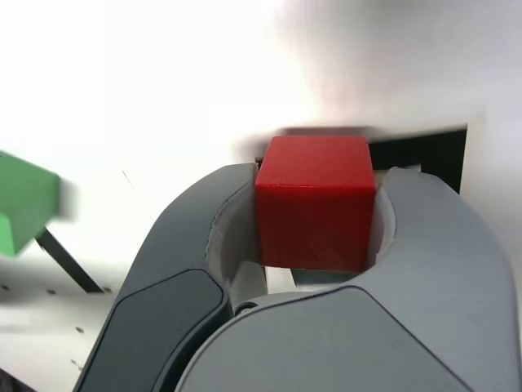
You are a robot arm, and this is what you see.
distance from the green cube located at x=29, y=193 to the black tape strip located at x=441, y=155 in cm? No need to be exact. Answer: about 22 centimetres
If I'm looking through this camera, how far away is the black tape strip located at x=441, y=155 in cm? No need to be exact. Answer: about 15 centimetres
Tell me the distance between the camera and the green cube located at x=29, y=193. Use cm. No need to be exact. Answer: about 18 centimetres
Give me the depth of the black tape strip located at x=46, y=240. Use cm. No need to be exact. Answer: about 24 centimetres
